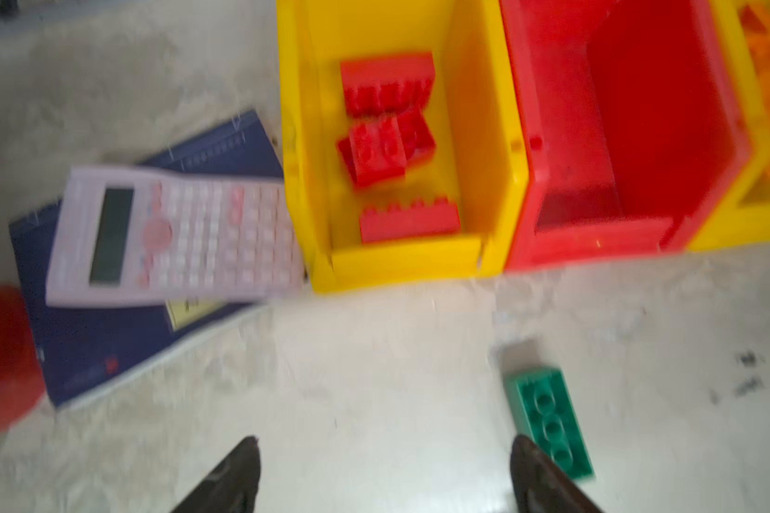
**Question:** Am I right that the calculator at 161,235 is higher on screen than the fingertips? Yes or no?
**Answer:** Yes.

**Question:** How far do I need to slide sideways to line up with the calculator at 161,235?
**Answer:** It's 13.9 cm to the left.

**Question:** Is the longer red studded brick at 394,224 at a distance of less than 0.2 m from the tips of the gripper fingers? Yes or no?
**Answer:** Yes

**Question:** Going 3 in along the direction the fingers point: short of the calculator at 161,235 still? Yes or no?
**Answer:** Yes

